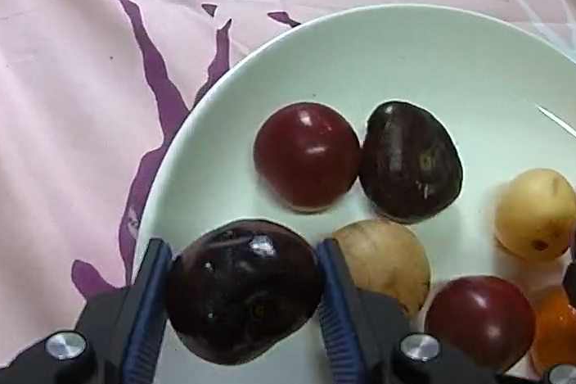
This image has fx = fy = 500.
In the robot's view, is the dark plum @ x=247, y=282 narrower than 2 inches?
yes
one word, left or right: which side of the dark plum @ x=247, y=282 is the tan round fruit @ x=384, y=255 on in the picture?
right
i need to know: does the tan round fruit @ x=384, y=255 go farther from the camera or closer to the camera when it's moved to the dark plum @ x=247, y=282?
closer
